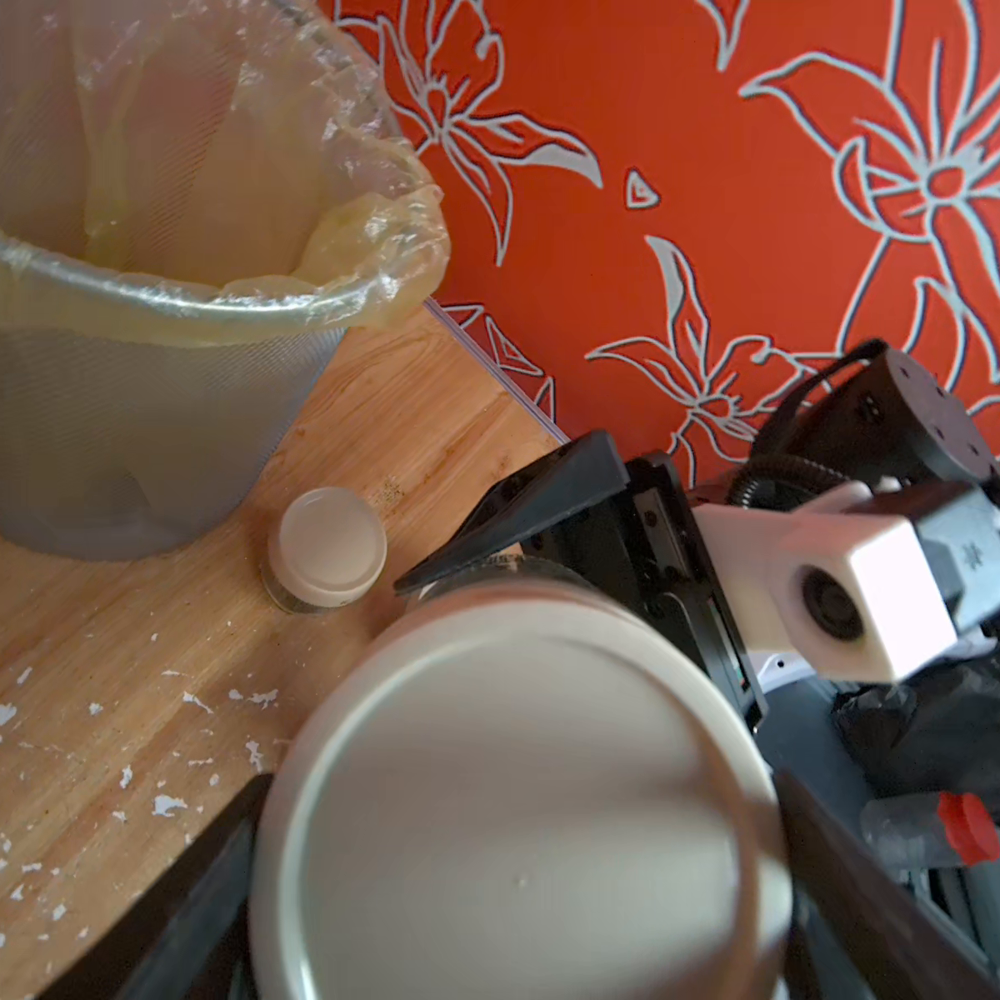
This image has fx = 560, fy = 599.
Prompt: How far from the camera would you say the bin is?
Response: Around 391 millimeters.

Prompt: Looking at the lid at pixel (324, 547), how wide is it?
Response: Around 82 millimeters.

